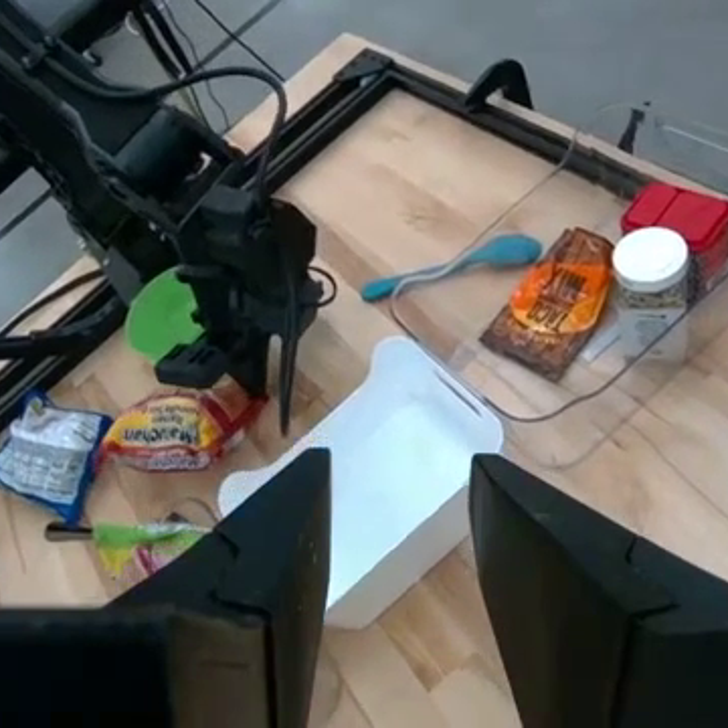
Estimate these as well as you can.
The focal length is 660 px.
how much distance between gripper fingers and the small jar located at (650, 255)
37.8 centimetres
